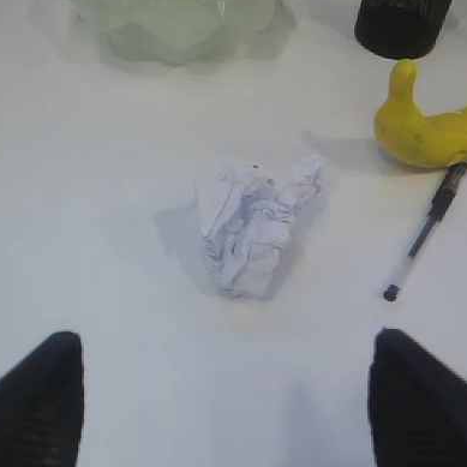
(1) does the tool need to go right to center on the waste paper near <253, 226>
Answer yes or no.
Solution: Yes
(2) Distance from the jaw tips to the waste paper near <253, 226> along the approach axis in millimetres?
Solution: 248 millimeters
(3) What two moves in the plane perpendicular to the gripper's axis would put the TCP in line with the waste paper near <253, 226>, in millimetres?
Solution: Right 21 millimeters / down 68 millimeters
